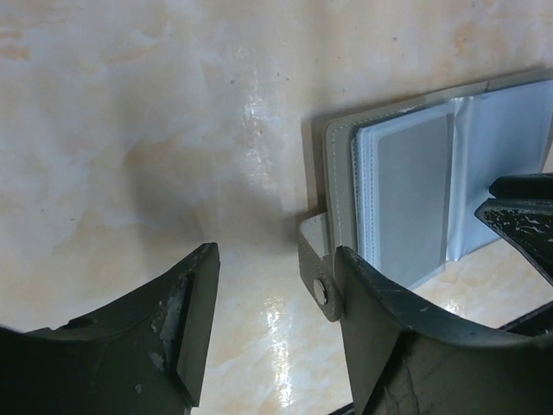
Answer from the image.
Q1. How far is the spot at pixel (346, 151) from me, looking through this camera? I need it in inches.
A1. About 6 in from the camera.

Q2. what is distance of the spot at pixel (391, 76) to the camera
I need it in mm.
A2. About 168 mm from the camera.

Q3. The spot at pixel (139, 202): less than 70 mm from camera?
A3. Nope

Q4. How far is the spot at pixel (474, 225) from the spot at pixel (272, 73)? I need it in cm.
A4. That's roughly 15 cm.

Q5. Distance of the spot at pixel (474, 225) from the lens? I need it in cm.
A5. 21 cm.

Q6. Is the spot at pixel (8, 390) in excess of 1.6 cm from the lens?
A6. Yep

